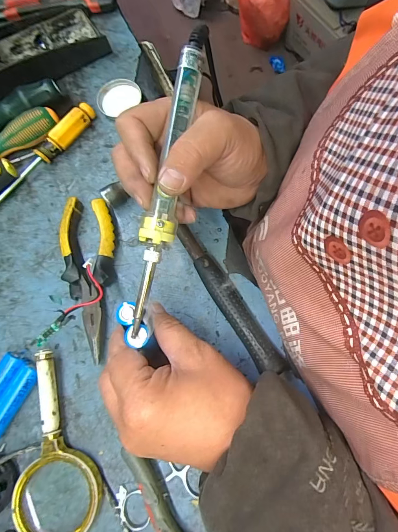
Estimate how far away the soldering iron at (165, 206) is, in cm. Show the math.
Edge pixels: (198, 25), (135, 340)
True size across the line of sight ≈ 23.6 cm
Size in the image = √((198 - 135)² + (340 - 25)²) = 321 px
Focal length ≈ 320 px
Distance from the camera = focal length × true size / size in the image = 320 × 23.6 / 321 = 23.5 cm
